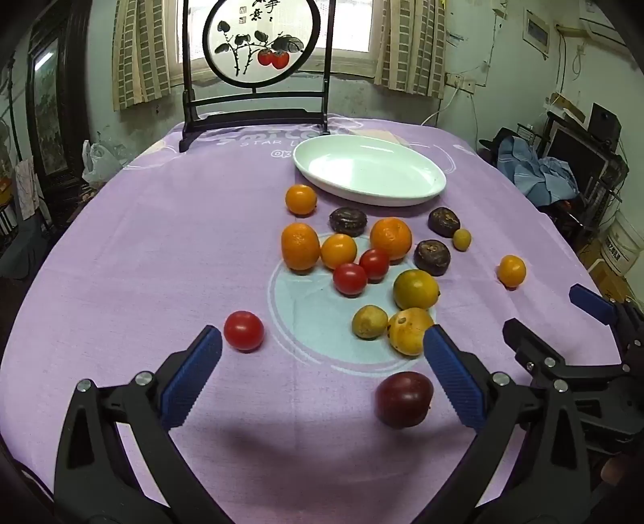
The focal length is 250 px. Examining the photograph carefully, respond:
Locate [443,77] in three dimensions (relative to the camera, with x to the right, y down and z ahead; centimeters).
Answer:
(54.4, -79.9, 79.6)

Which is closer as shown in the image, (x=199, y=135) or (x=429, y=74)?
(x=199, y=135)

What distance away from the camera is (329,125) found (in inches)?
23.60

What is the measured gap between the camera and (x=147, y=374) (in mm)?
63

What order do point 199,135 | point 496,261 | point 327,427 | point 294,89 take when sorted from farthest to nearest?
point 294,89 > point 199,135 > point 496,261 > point 327,427

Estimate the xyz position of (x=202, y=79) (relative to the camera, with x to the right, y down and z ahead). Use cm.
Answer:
(-57.2, -84.0, 85.8)

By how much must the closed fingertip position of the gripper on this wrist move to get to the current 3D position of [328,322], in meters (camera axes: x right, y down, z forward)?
(0.006, 0.020, 0.070)

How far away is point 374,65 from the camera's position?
2.931 feet

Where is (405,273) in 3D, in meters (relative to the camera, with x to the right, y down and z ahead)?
(0.072, 0.016, 0.205)

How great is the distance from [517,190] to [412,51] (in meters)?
0.731

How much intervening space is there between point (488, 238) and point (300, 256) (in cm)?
26.9

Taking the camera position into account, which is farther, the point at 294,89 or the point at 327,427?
the point at 294,89

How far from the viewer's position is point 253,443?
0.122m

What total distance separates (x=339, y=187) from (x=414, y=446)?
277 millimetres

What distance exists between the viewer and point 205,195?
1.076 ft

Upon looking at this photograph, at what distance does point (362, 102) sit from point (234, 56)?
78.9cm

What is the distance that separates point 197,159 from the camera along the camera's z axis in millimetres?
418

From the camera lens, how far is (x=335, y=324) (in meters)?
0.199

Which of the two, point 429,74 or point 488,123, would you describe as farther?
point 488,123

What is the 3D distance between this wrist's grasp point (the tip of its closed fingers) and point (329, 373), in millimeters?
63

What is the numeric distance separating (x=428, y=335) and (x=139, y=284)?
262 millimetres

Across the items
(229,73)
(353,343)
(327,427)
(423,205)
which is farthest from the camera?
(229,73)

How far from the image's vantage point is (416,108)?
1039 mm

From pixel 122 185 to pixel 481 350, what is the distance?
579 millimetres

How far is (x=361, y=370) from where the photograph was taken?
0.555ft

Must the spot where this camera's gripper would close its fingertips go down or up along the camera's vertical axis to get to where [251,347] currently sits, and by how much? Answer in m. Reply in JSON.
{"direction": "down", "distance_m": 0.033}

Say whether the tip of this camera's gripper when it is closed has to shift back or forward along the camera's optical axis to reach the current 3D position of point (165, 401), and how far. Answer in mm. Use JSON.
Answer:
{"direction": "back", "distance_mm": 74}
